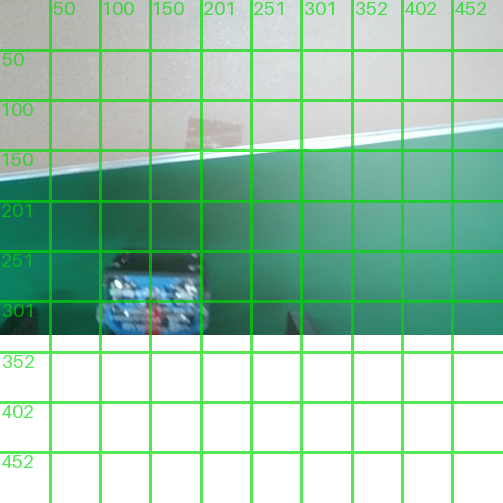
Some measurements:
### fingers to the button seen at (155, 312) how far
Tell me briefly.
3 centimeters.

